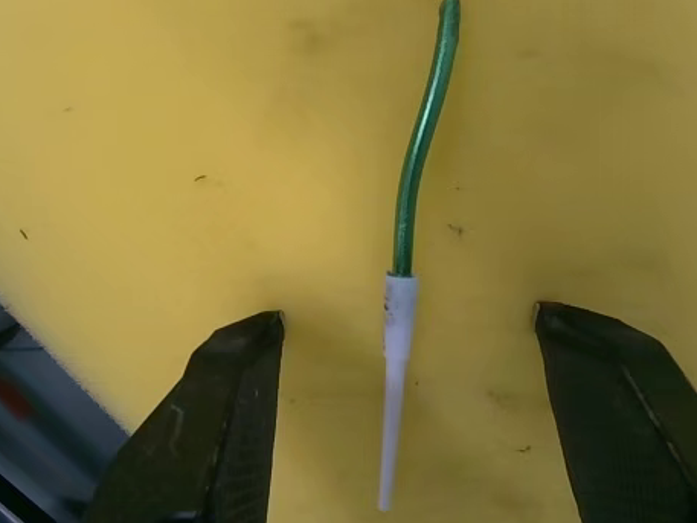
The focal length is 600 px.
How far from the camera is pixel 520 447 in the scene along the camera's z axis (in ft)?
0.360

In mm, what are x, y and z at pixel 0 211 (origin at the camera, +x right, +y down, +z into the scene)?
(-63, -9, 108)

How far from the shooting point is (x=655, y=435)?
0.065 metres

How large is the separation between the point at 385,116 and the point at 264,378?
0.155ft

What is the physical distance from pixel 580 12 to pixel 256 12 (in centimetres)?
5.3

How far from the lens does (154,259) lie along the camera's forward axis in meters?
0.109

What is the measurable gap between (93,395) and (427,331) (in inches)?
2.56

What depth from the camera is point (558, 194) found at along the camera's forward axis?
0.099 m

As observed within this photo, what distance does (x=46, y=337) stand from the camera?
0.112 metres

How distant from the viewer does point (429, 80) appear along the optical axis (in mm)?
93

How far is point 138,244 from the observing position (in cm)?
10.9

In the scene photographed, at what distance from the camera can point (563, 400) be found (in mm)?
94

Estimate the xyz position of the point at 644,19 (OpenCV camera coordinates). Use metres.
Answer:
(0.048, -0.039, 0.094)

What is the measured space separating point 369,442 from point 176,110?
0.070m

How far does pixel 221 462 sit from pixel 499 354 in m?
0.059

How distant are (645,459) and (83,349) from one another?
9.5 centimetres

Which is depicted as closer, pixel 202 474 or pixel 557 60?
pixel 202 474

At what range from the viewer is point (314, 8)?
3.87 inches

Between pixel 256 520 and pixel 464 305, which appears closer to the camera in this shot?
pixel 256 520

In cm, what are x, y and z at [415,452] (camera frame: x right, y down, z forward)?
(1.3, 3.6, 11.1)
